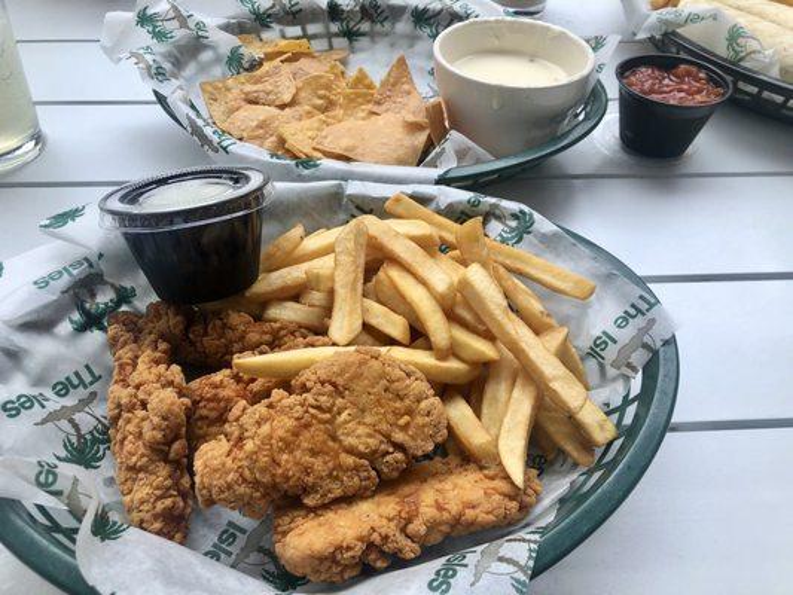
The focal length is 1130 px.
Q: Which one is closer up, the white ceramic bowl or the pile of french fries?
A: pile of french fries
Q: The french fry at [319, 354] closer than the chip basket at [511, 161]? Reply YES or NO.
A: YES
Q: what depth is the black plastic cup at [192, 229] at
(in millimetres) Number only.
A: 489
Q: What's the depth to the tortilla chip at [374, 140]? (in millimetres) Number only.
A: 616
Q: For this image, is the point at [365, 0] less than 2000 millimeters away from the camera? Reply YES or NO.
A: YES
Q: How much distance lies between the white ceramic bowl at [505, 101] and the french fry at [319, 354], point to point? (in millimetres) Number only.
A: 220
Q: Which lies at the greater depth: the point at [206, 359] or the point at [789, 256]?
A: point at [789, 256]
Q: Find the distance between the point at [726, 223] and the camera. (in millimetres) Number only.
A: 628
